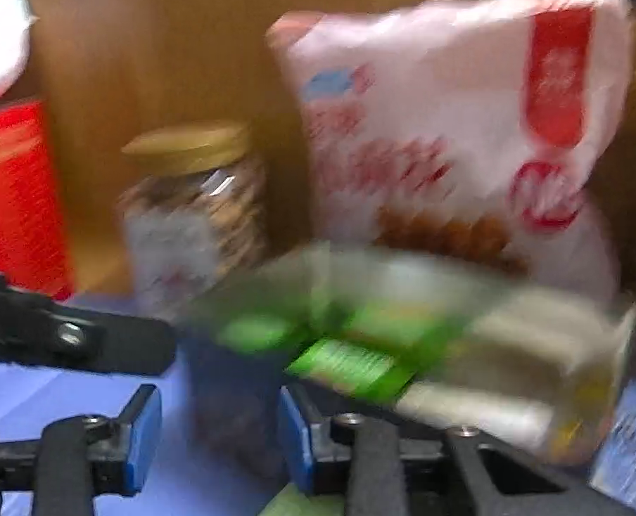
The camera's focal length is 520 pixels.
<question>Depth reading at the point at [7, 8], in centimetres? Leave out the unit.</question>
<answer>35.7</answer>
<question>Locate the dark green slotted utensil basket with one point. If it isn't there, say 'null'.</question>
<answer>null</answer>
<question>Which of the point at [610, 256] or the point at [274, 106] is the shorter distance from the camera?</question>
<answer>point at [610, 256]</answer>
